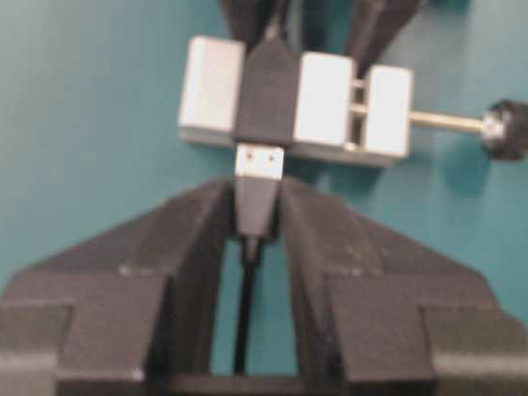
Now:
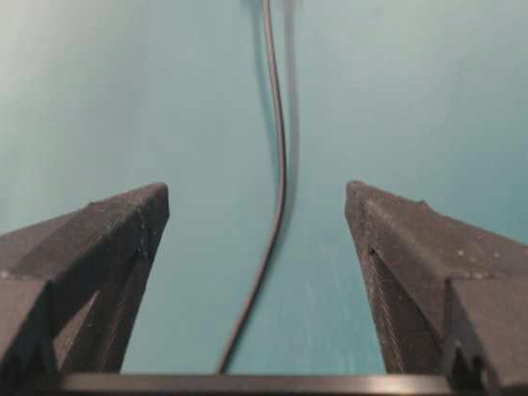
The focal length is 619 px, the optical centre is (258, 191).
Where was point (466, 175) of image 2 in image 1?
out of view
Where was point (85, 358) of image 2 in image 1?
on the gripper
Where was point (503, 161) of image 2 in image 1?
out of view
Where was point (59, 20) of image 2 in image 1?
out of view
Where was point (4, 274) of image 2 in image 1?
on the gripper
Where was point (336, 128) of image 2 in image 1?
out of view
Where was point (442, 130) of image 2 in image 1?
out of view
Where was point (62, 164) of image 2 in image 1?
out of view
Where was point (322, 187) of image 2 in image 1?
out of view
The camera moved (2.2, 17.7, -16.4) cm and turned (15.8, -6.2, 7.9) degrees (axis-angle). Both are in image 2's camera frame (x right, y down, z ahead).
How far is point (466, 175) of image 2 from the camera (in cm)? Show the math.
Same point in image 1: out of view, so can't triangulate
Depth ≈ 27.2 cm
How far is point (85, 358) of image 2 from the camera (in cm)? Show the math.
Same point in image 1: it moves with the camera, so can't triangulate
Depth ≈ 11.1 cm
